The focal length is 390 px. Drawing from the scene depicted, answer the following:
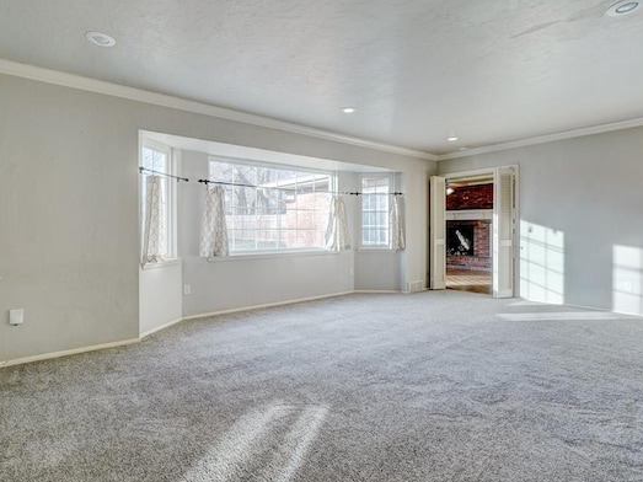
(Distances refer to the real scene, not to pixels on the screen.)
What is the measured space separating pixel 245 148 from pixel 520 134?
4.10 meters

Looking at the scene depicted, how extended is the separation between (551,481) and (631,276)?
4632 millimetres

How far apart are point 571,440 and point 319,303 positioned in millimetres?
3996

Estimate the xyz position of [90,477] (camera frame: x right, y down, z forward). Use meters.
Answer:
(-1.06, 1.08, 1.73)

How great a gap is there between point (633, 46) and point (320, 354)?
3.51m

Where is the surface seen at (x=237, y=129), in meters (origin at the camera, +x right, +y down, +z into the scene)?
(-1.03, -1.36, 4.72)

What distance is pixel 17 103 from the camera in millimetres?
3193

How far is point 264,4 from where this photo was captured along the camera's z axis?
238 cm

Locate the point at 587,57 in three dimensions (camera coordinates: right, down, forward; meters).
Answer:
(2.15, -1.49, 3.25)

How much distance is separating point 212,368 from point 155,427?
0.96 m

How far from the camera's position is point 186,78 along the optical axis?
3.53 meters

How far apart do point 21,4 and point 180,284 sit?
318cm

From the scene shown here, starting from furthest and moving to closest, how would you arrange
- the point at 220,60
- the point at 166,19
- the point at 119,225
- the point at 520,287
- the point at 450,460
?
the point at 520,287
the point at 119,225
the point at 220,60
the point at 166,19
the point at 450,460

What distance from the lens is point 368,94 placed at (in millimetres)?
4028

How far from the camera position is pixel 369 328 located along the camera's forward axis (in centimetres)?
445

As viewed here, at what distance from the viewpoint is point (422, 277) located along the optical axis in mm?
7283

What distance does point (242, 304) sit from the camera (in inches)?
214

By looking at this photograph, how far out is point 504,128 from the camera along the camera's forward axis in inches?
219

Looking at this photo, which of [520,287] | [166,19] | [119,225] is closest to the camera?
[166,19]

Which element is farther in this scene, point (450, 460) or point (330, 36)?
point (330, 36)

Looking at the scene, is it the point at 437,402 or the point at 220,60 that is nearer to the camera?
the point at 437,402

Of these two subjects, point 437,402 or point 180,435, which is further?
point 437,402

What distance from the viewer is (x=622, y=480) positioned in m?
1.83
